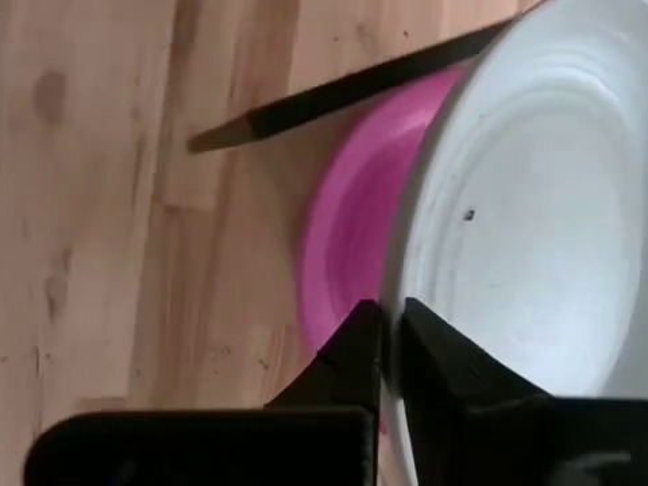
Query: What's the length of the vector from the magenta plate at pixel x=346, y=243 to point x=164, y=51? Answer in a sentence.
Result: Measured point to point, the magenta plate at pixel x=346, y=243 and point x=164, y=51 are 20.7 cm apart.
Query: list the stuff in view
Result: white plate, pink dish, dark pencil-like stick, black gripper, wooden surface
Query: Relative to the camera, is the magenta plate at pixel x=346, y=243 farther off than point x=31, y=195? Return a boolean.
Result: false
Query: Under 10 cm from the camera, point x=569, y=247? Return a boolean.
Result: false
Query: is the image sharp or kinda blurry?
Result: It's a bit soft and blurry overall, but the main shapes are easy to see.
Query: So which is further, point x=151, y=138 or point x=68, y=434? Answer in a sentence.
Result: When point x=151, y=138 and point x=68, y=434 are compared by camera distance, the farther is point x=151, y=138.
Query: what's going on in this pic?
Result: A gripper is holding a white plate by its rim above a pink dish, next to a dark pencil-like stick on a wooden surface.
